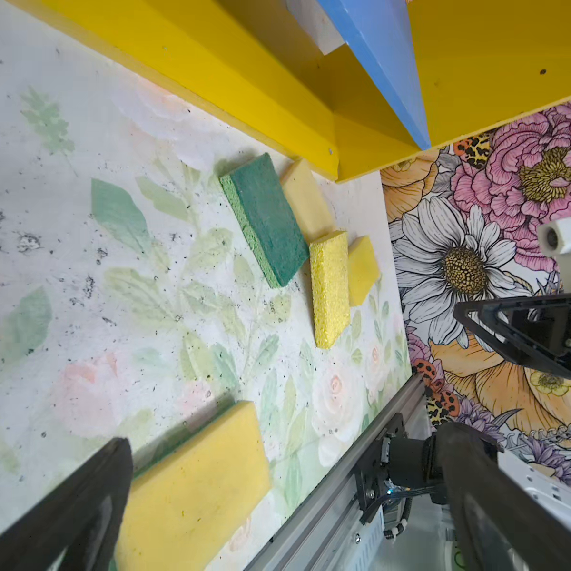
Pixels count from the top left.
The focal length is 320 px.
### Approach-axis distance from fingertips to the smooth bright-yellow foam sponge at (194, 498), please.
Approx. 6.3 cm.

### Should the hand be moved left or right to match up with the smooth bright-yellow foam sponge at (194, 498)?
Confirmed: left.

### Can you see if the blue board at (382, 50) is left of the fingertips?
no

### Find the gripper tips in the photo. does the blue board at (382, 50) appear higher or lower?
The blue board at (382, 50) is higher in the photo.

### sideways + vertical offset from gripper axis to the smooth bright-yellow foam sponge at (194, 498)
Move 5.9 cm left and 12.3 cm down.

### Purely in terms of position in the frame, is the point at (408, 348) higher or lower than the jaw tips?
The point at (408, 348) is higher in the frame.

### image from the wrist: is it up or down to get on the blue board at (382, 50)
Up, in the image.

